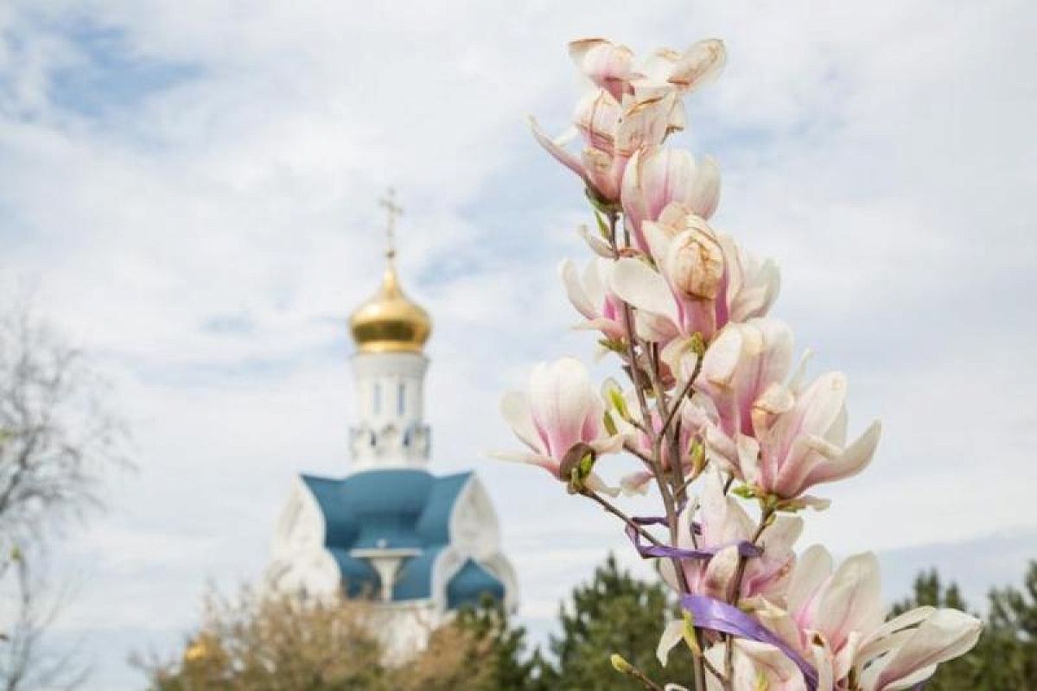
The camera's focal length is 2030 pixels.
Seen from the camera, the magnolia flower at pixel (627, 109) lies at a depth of 1.217 m.
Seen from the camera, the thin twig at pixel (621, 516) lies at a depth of 1.206 m.
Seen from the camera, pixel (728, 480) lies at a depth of 1.204 m.
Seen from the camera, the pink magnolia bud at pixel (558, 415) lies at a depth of 1.210 m.
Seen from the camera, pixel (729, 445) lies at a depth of 1.195 m.
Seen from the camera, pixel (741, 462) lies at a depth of 1.193 m.
